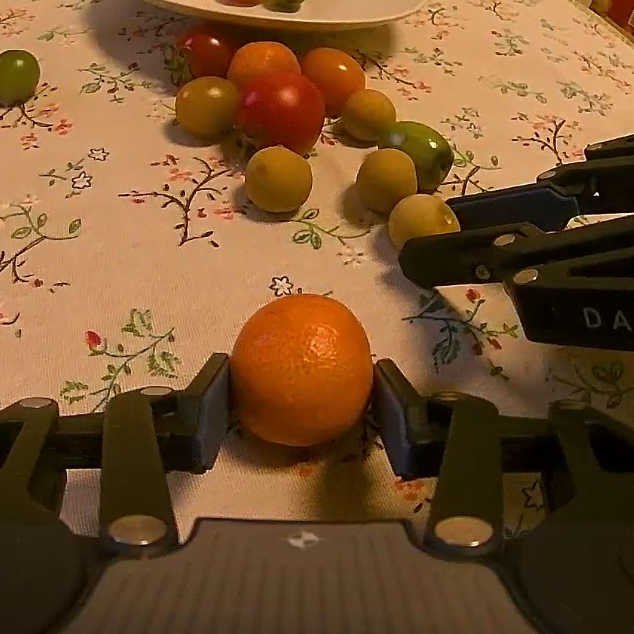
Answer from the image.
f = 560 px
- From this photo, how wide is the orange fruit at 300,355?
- Something like 3.6 cm.
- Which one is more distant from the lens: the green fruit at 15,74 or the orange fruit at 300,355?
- The green fruit lies farther out.
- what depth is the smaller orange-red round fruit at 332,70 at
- Roughly 26.3 cm.
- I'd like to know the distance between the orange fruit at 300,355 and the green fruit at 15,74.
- Looks like 21.4 cm.
